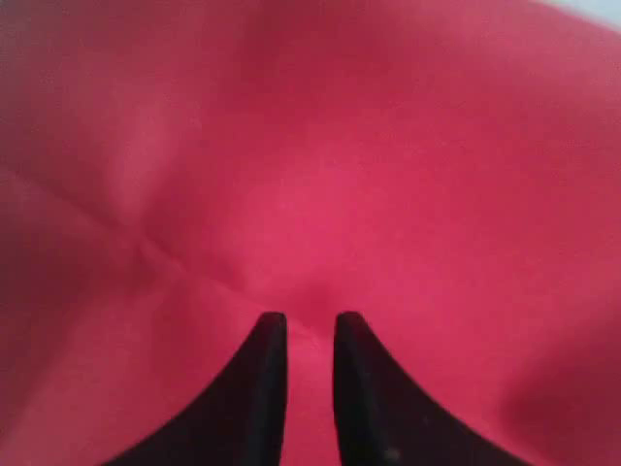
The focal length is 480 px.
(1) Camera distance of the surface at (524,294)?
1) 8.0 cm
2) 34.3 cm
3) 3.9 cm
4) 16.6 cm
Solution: 4) 16.6 cm
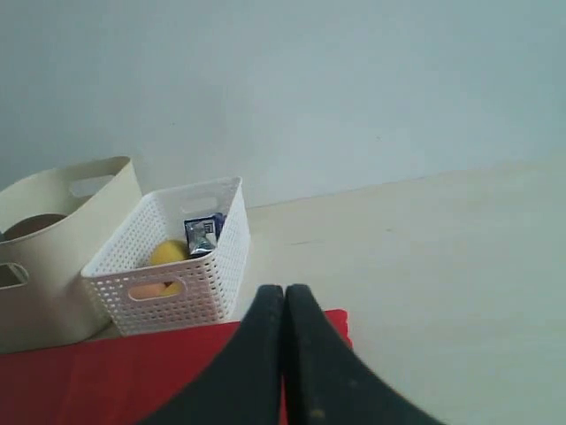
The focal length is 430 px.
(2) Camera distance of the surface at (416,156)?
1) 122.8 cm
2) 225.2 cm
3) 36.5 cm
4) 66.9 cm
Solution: 4) 66.9 cm
